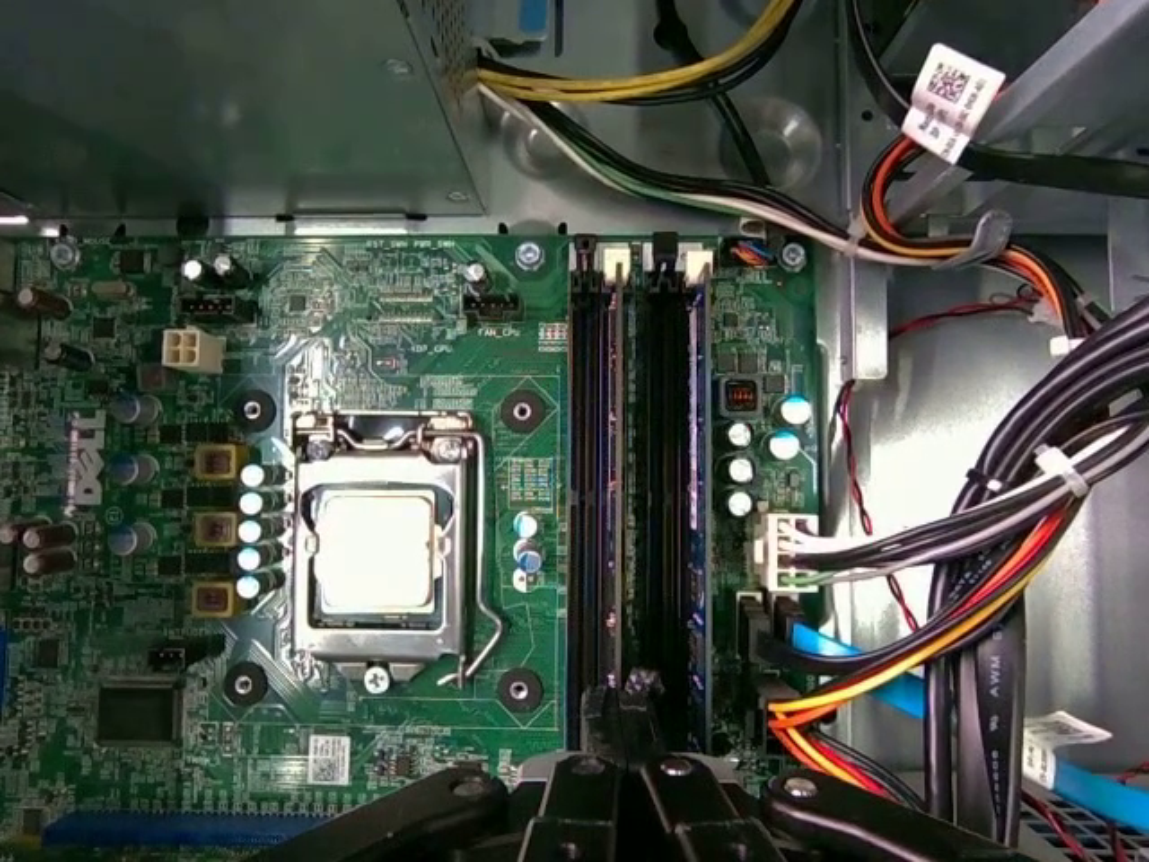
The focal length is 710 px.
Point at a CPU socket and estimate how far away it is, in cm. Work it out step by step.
Pixel: (388, 503)
Edges: (387, 413), (387, 661)
Span in the image = 661 - 413 = 248 px
Physical span ~ 6.6 cm
Depth = focal length * physical span / span in the image = 710 * 6.6 / 248 = 18.9 cm
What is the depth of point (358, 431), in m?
0.194
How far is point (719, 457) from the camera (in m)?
0.188
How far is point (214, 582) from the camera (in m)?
0.190
